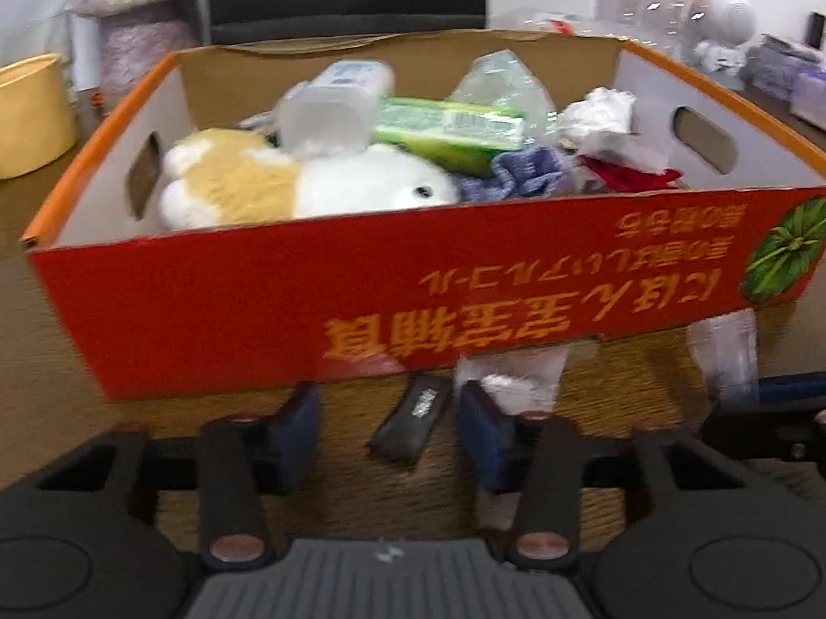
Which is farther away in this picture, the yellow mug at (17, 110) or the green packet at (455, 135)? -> the yellow mug
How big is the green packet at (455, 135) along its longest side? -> about 6.4 cm
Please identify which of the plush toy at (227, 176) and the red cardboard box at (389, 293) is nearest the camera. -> the red cardboard box
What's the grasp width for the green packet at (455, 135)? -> about 2.9 cm
